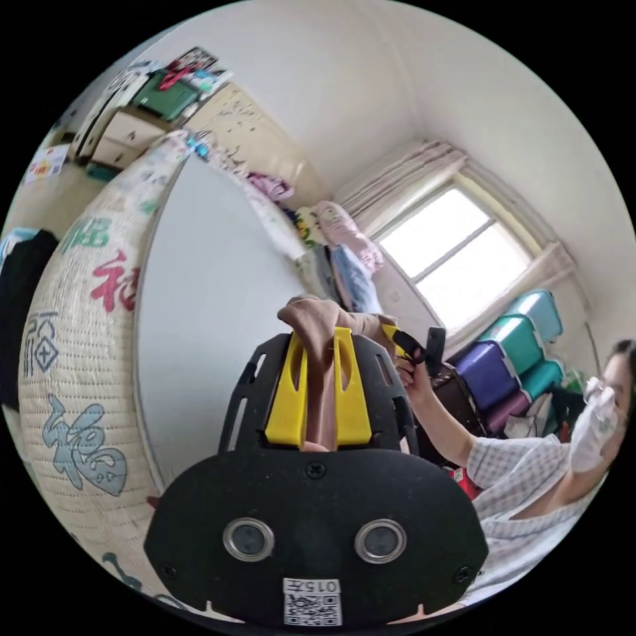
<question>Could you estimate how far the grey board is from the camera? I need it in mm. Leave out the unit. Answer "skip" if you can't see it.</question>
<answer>294</answer>
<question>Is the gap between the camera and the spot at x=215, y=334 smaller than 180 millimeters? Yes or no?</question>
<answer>No.</answer>
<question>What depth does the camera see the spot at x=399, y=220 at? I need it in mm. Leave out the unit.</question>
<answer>2158</answer>
